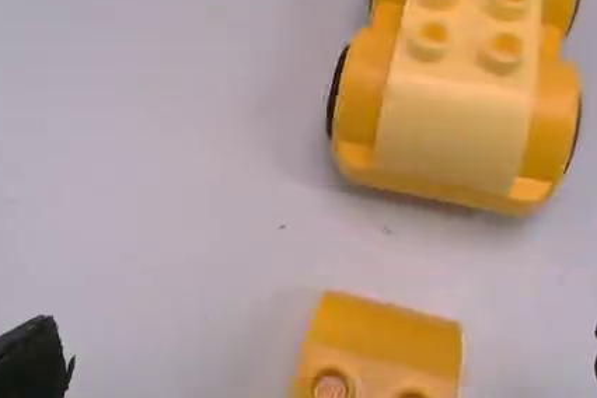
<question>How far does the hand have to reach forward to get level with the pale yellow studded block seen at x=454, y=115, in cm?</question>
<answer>About 4.1 centimeters.</answer>
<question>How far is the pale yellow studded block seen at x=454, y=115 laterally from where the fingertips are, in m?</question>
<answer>Right 0.027 meters.</answer>
